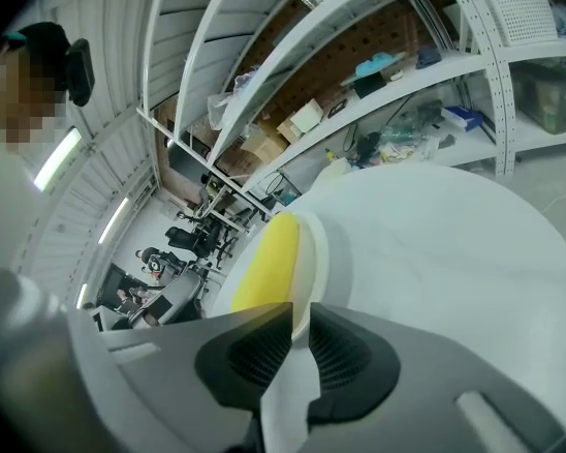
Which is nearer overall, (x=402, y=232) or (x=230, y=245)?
(x=402, y=232)

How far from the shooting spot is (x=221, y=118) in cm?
97.2

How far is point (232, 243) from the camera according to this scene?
9.044 feet

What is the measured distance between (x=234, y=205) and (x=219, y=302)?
3.165 m

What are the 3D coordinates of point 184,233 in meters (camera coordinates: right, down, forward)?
(-1.701, 0.111, 2.504)

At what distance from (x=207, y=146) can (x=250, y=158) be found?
651mm

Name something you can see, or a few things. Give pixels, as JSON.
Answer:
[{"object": "corn", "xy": [262, 264]}]

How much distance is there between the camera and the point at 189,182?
3388 millimetres

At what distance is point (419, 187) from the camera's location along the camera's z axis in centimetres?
11.2

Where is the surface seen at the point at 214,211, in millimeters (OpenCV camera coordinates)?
(-1071, -232, 2362)

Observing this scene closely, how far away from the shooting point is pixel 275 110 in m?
0.957

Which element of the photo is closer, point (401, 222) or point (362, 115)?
point (401, 222)

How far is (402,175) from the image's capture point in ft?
0.442

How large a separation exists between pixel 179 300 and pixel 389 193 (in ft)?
0.861

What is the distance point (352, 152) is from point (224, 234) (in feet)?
9.274

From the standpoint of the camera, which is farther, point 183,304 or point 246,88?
point 246,88

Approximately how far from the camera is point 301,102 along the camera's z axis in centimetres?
112.8

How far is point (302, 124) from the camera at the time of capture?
79.4cm
